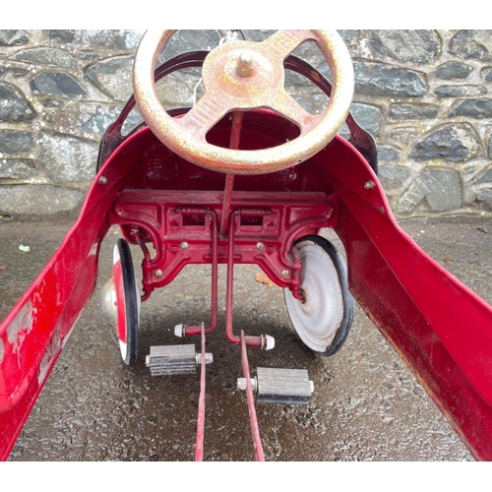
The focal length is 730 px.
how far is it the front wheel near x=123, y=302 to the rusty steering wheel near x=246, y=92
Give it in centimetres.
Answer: Approx. 40.1 cm
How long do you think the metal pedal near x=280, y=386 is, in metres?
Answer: Approx. 0.104 m
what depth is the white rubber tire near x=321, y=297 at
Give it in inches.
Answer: Approx. 47.2 in
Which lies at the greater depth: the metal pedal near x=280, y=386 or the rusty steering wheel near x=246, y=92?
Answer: The metal pedal
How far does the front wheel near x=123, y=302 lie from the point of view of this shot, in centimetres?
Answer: Approx. 109.2 cm
